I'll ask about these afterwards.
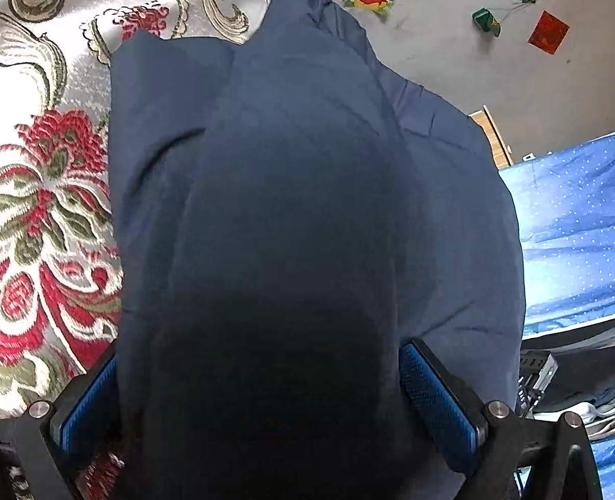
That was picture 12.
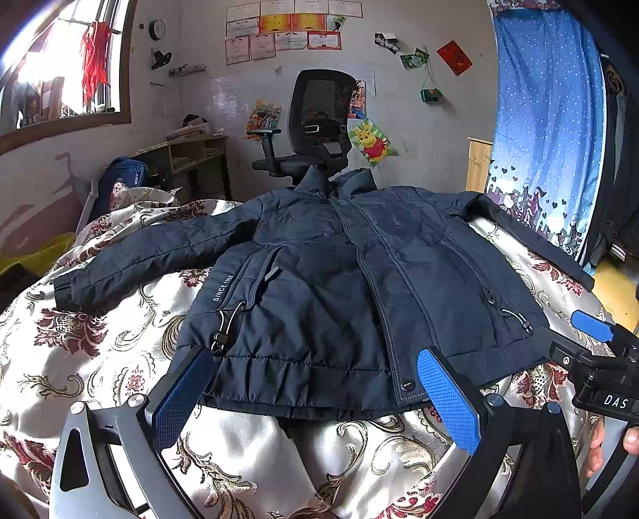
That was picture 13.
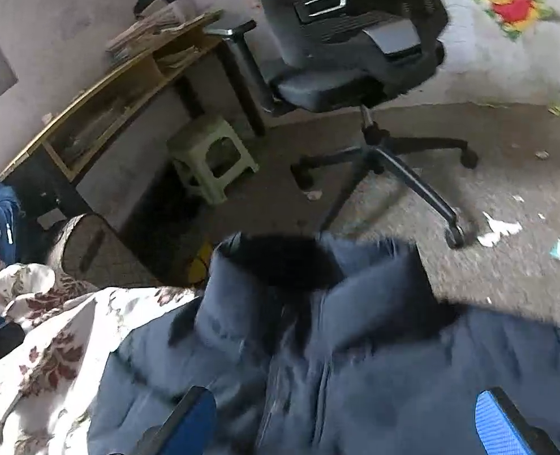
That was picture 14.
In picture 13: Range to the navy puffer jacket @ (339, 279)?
About 29 cm
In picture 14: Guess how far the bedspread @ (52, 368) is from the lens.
About 44 cm
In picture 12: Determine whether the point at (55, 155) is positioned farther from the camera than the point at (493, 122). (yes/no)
No
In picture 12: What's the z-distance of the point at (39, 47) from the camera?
About 7 cm
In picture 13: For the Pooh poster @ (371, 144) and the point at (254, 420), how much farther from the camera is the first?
About 173 cm
